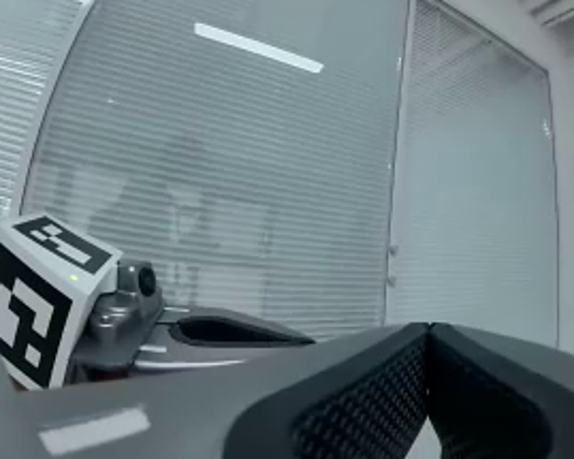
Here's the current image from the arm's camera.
Question: Which one is closer up, the point at (472, 152) or the point at (242, 255)?
Answer: The point at (242, 255) is nearer the lens.

Question: I'd like the distance from the camera to the point at (310, 90).
Answer: Its depth is about 962 mm.

Question: Which of these is closer to the viewer: the point at (461, 229) or the point at (210, 229)?
Answer: The point at (210, 229) is the nearer one.

Question: How far away from the viewer does the point at (557, 18) sit?
Answer: About 1142 mm from the camera.

Question: How long would a straight line from the point at (210, 229) to the point at (310, 90) be?
Answer: About 497 mm, straight-line.

Question: Depth of the point at (410, 199) from the viewer?
Answer: About 1029 mm.

